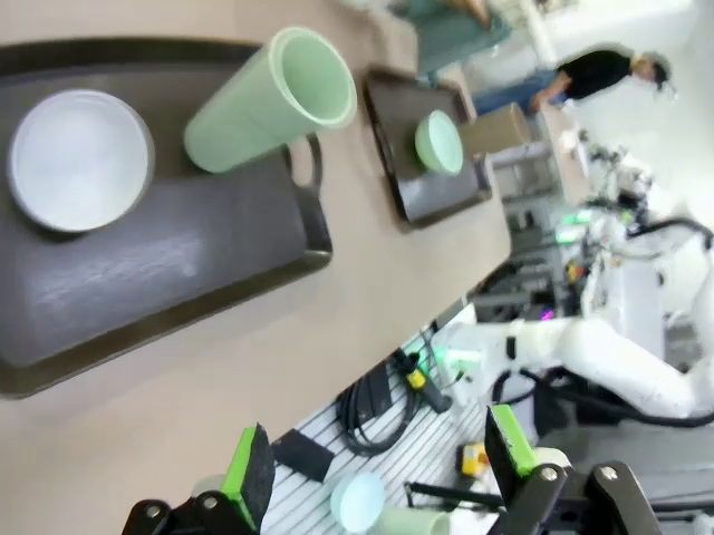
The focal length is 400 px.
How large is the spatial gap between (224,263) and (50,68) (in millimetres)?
275

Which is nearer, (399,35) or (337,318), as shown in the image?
(337,318)

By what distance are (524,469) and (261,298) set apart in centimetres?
40.9

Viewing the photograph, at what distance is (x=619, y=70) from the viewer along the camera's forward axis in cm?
172.8

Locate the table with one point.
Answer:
(379, 280)

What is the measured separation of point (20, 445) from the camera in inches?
8.86

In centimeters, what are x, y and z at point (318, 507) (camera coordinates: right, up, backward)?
(-5.9, -41.7, -64.5)

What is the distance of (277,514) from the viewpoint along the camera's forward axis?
0.57 meters

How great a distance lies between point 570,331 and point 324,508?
25.30 inches

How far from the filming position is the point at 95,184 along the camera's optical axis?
28.8 centimetres

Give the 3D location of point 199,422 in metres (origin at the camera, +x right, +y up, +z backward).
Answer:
(-0.157, -0.152, -0.380)

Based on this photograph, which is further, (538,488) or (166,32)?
(166,32)

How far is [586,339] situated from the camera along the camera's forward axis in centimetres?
79.0

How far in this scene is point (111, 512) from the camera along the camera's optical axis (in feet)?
0.92

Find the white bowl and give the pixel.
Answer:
[78, 159]

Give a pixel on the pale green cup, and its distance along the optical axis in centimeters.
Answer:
(269, 106), 29.6 centimeters

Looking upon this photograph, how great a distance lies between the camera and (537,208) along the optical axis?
2.27 metres

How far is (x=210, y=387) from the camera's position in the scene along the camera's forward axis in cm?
39.9

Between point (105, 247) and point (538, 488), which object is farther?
point (105, 247)

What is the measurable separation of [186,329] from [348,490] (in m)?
0.46
